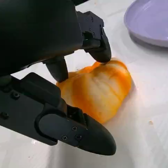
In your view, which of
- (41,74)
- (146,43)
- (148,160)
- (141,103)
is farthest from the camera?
(41,74)

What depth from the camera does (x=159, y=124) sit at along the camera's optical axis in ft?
0.452

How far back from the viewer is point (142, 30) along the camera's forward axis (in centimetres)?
24.6

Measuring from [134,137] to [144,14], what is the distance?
0.248m

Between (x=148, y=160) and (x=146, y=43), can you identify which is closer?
(x=148, y=160)

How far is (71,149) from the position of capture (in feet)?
0.523

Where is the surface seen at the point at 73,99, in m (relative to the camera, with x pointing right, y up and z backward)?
(-0.011, -0.016, -0.147)

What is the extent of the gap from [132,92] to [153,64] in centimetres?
5.7

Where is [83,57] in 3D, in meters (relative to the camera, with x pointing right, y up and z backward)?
(0.000, 0.052, -0.272)

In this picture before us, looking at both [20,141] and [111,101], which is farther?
[20,141]

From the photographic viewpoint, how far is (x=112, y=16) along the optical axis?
345 mm

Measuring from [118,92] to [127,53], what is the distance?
0.103 metres

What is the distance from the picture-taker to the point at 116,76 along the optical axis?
15.9 centimetres

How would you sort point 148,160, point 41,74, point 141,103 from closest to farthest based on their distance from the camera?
point 148,160 → point 141,103 → point 41,74

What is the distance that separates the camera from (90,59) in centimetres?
25.9

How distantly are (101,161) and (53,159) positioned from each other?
0.193 feet

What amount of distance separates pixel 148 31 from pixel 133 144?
0.199 meters

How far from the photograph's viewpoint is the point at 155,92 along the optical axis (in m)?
0.166

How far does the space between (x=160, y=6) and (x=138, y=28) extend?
0.078 meters

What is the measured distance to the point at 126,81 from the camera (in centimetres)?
16.4

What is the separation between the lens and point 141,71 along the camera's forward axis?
0.196 metres

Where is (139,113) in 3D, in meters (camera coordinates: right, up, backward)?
(0.063, -0.033, -0.155)

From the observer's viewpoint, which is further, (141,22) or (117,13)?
(117,13)
